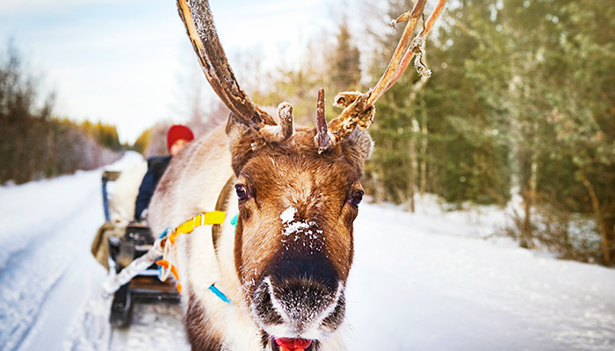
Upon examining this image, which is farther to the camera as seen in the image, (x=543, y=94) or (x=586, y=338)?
(x=543, y=94)

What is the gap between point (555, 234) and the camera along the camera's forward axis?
7.04 metres

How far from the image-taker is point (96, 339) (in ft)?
12.8

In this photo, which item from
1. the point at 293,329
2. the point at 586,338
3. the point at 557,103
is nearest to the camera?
the point at 293,329

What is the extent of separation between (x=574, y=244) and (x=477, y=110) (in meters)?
8.58

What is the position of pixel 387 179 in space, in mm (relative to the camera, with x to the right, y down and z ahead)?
(3162, 156, 13508)

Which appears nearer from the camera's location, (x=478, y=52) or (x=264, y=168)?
(x=264, y=168)

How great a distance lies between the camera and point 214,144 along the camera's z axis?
118 inches

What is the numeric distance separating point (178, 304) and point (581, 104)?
25.2 ft

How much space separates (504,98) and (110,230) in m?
9.13

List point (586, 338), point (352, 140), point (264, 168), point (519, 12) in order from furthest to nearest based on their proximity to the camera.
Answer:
1. point (519, 12)
2. point (586, 338)
3. point (352, 140)
4. point (264, 168)

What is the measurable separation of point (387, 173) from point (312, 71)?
19.0ft

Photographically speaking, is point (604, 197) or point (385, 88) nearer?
point (385, 88)

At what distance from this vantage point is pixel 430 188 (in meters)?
14.5

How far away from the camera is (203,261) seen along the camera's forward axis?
2465 millimetres

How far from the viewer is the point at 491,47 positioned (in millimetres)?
9391

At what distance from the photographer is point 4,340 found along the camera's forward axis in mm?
3848

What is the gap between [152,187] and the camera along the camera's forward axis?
170 inches

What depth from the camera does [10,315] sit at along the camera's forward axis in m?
4.42

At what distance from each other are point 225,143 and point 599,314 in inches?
182

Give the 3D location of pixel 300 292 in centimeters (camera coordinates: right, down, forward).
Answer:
(-3, 47, 138)

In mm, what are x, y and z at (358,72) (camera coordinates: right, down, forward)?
(1879, -3840, 12773)

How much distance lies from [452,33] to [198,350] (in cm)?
1516
